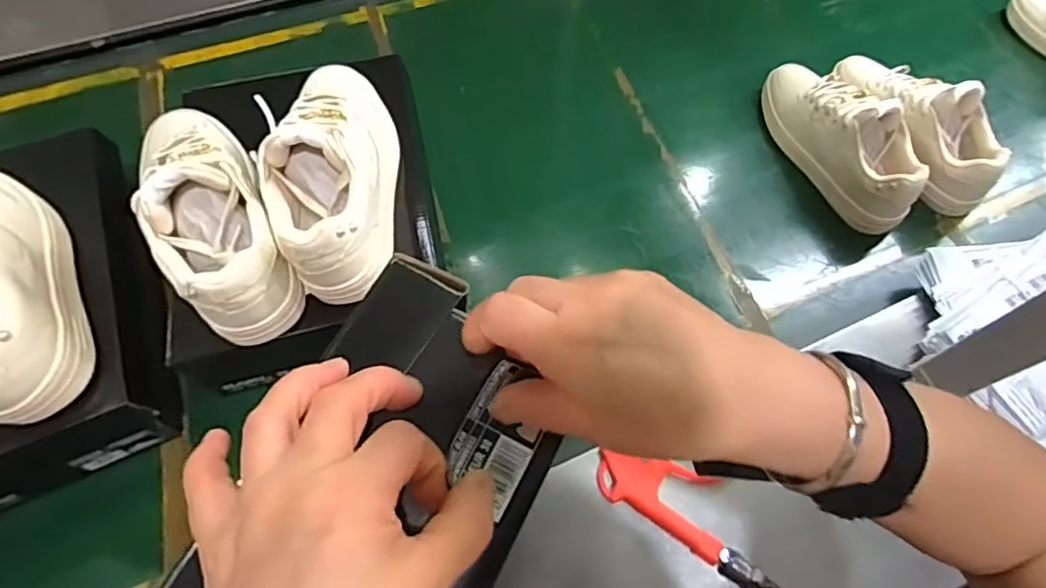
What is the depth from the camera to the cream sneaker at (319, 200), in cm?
55.3
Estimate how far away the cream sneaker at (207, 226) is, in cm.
52.5
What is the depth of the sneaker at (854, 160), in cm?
75.5
